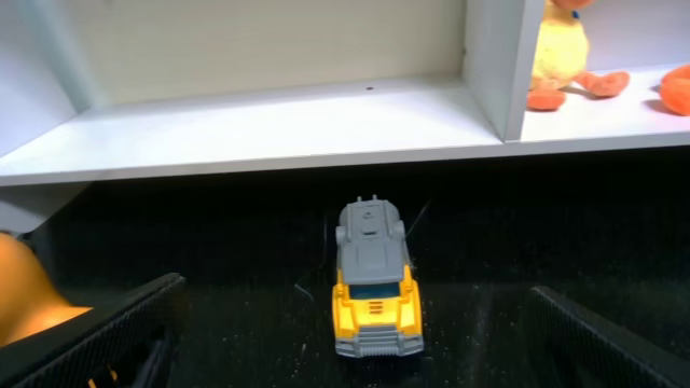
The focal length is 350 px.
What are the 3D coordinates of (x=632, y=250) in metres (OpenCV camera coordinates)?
(0.244, 0.046, 0.286)

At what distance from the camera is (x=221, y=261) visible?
34.3cm

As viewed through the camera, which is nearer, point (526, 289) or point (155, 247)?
point (526, 289)

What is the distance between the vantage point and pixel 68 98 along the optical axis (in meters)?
0.482

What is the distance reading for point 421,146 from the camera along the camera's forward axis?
291 millimetres

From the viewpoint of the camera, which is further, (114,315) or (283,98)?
(283,98)

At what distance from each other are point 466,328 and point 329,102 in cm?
27.2

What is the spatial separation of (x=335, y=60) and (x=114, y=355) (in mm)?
428

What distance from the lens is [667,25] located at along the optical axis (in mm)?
360

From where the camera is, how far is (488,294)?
27.0 centimetres

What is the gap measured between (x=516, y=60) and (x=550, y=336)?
0.221m

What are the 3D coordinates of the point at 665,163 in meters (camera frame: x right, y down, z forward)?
(0.357, -0.034, 0.377)

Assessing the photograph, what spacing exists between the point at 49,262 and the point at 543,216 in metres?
0.516

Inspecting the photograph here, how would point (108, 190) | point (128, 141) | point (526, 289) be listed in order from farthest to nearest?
point (108, 190) → point (128, 141) → point (526, 289)

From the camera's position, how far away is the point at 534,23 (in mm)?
230

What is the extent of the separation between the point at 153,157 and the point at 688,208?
1.645 ft

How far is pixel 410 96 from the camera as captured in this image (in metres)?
0.386

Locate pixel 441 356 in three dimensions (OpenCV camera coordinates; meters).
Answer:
(0.070, 0.109, 0.234)

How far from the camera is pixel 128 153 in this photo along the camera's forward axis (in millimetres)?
354

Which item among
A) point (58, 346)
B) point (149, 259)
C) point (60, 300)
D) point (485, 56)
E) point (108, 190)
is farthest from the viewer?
point (108, 190)

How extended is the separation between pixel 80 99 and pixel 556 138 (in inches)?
23.48

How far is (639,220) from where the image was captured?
313 millimetres
